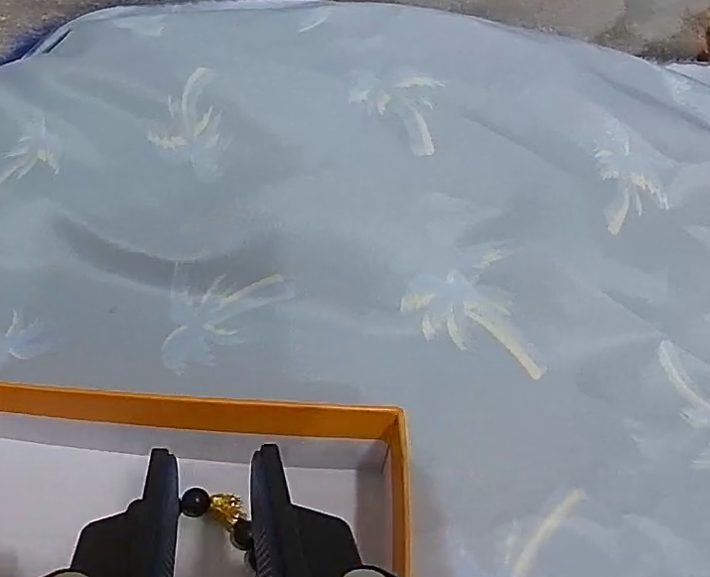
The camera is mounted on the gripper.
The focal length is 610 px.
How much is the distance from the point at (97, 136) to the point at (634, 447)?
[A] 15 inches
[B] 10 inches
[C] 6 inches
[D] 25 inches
B
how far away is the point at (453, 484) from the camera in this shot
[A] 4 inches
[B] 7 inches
B
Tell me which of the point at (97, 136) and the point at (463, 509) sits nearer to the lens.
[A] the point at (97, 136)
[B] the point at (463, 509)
B
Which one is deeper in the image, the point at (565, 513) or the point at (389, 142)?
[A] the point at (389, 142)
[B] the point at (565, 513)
A
